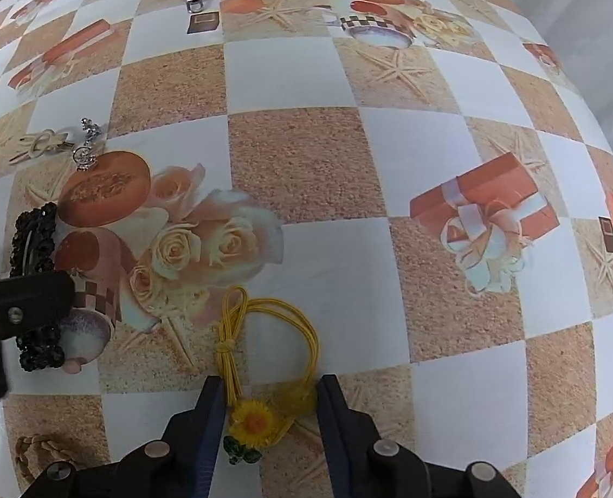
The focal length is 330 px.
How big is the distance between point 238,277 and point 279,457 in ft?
0.246

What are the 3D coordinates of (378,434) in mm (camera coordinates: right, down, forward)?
(20, 47, 75)

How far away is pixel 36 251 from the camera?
11.9 centimetres

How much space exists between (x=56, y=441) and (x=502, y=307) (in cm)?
22.2

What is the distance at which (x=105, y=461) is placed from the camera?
0.102 metres

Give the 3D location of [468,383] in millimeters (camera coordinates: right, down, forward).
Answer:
(74, 57, 128)

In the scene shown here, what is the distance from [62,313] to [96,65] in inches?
6.79

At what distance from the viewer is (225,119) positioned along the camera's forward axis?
15.7cm

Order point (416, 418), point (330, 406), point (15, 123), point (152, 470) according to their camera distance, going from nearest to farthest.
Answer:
point (152, 470), point (330, 406), point (416, 418), point (15, 123)

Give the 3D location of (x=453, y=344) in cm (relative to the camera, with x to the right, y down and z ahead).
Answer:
(6.6, 3.9, 13.3)

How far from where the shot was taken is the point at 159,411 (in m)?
0.113

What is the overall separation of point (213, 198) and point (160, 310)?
0.054m

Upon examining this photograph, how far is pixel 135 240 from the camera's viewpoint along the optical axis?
0.134 metres

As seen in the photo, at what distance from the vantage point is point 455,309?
0.138m

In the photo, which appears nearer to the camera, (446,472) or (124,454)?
(446,472)

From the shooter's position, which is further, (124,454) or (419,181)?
(419,181)

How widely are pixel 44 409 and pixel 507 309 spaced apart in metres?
0.227

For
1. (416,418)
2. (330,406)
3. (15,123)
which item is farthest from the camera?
(15,123)

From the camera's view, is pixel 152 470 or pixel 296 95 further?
pixel 296 95

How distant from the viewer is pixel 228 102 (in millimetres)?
160

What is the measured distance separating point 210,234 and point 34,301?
77 millimetres

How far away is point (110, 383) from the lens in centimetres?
11.4

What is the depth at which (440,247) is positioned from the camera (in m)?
0.146
